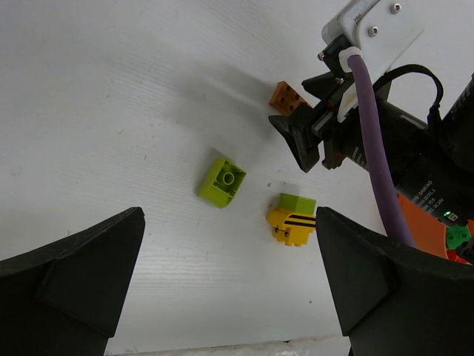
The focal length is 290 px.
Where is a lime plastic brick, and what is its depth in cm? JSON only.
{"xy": [224, 178], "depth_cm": 31.4}
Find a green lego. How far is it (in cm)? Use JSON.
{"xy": [298, 204], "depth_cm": 34.9}
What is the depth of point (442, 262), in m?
0.075
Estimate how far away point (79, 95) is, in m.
0.244
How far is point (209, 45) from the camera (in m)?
0.299
